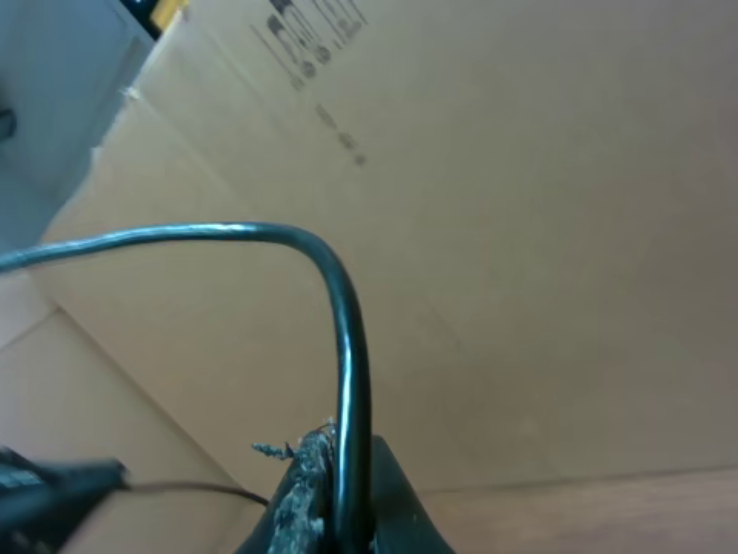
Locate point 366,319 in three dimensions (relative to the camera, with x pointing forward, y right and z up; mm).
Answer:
(655, -3, -55)

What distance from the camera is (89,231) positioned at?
868mm

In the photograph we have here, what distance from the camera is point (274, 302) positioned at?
721 millimetres

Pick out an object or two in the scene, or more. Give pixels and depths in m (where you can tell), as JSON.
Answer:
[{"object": "cardboard box", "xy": [515, 200], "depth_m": 0.476}, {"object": "black cable", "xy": [343, 293]}]

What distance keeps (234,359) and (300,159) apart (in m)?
0.43

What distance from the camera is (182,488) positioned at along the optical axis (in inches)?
47.98

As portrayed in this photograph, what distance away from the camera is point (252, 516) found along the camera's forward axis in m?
1.21

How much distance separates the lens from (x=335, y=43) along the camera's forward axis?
47.2cm

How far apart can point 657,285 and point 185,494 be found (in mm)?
1158

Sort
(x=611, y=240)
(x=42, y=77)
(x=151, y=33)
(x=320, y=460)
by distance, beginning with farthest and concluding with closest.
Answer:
(x=42, y=77) > (x=151, y=33) > (x=611, y=240) > (x=320, y=460)

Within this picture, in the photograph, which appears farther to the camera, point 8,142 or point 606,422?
point 8,142

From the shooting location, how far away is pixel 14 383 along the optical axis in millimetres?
1166

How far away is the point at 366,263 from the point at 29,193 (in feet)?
14.36

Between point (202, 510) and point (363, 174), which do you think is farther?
point (202, 510)

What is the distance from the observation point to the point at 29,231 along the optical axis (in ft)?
12.71

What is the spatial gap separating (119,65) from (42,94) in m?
0.87

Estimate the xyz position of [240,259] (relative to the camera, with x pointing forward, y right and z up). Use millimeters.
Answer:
(706, -183, 25)

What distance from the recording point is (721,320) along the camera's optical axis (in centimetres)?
45.9
